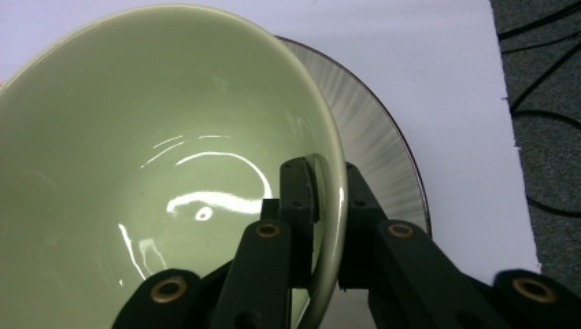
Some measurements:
point (336, 39) vs point (417, 269) farther: Point (336, 39)
distance from camera to point (529, 236): 4.7 in
point (333, 45) z-depth: 6.3 in
point (350, 69) distance from viewpoint: 6.1 in
viewer distance to point (441, 108): 5.5 in
point (484, 195) distance from lens: 5.0 in
